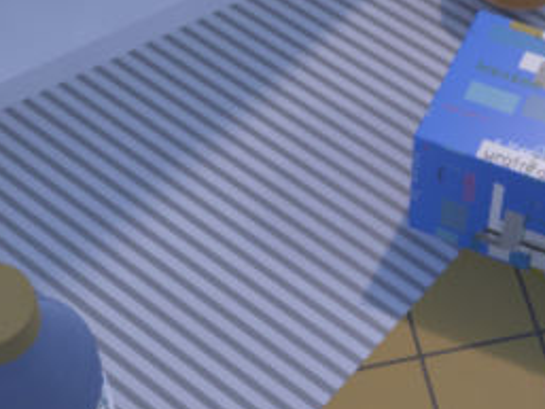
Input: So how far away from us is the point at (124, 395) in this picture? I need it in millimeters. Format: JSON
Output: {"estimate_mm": 595}
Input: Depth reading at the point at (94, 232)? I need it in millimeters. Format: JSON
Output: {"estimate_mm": 638}
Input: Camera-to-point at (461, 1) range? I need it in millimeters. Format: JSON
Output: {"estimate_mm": 702}
